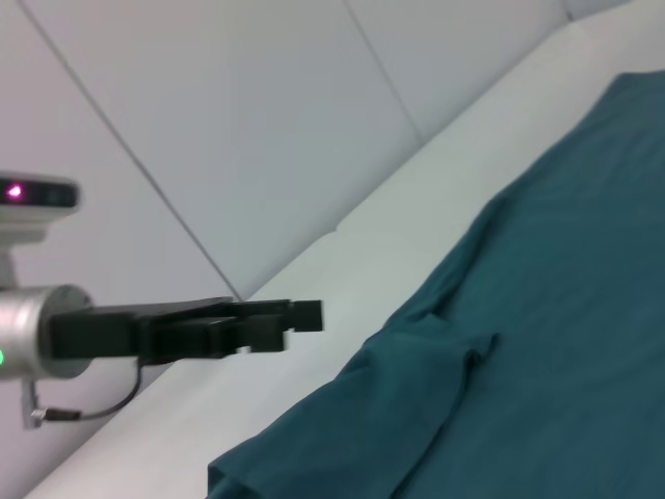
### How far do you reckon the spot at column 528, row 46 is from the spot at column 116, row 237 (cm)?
74.6 centimeters

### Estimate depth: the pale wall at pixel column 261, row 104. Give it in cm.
85.4 centimeters

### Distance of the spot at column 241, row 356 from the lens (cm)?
69.1 centimeters

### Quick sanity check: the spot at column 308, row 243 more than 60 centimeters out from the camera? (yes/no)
yes

